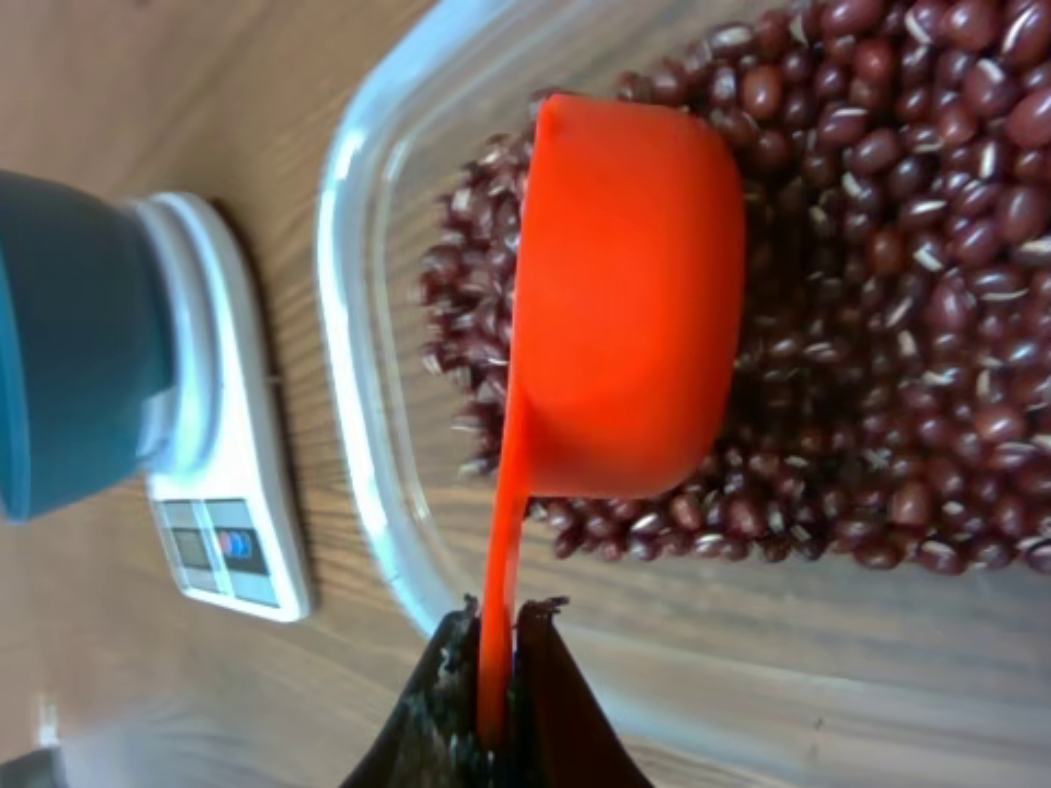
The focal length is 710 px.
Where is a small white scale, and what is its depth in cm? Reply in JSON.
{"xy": [211, 436], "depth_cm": 34.2}
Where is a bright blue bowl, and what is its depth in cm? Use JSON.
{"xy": [51, 274], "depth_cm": 27.8}
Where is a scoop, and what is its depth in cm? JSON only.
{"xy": [631, 255], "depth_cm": 9.4}
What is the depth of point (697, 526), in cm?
14.2
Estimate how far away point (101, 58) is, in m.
0.476
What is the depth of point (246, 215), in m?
0.344
